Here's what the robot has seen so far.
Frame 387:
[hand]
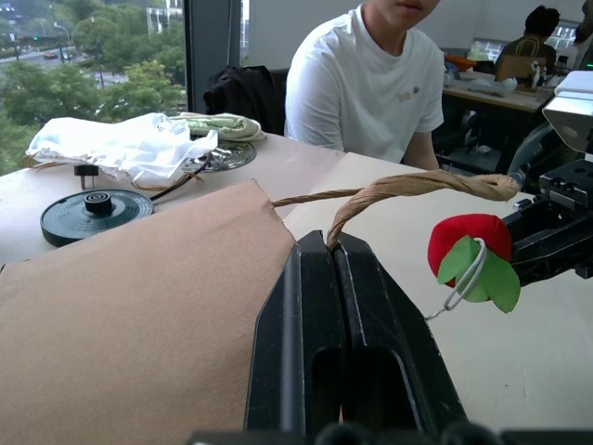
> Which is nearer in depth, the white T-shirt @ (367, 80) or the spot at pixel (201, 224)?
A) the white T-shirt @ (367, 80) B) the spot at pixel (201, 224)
B
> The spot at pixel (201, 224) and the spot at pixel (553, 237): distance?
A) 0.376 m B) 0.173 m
B
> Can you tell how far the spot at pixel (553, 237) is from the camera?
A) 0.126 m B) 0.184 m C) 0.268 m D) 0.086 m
B
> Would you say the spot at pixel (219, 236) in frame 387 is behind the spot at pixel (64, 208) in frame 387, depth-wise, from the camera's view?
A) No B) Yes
A
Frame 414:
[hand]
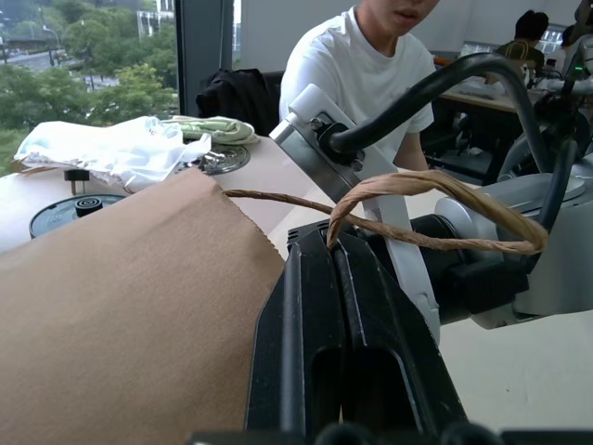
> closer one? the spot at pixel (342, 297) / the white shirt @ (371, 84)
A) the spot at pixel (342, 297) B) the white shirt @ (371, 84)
A
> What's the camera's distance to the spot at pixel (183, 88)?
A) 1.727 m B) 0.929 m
B
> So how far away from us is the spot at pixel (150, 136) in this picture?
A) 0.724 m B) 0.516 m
B
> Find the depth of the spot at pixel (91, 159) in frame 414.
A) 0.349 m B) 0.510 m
B
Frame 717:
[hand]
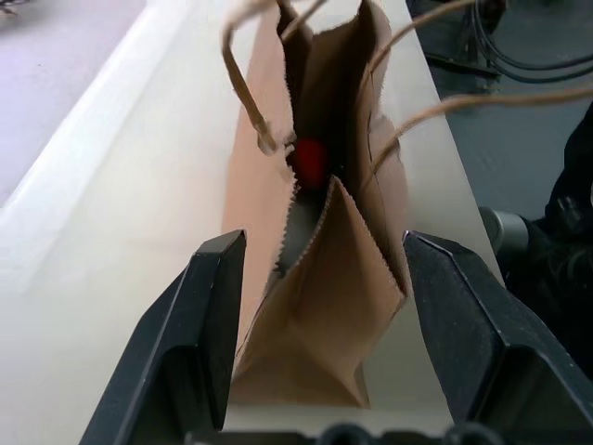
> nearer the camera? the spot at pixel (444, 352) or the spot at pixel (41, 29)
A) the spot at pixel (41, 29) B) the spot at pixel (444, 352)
B
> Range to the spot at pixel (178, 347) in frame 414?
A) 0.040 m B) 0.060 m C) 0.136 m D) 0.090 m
D
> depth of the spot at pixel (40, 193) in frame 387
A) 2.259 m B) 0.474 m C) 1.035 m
B
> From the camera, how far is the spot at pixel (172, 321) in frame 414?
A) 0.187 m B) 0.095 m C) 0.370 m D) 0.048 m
B
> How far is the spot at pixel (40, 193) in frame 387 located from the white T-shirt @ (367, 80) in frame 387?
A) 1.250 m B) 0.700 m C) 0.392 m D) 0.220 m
B
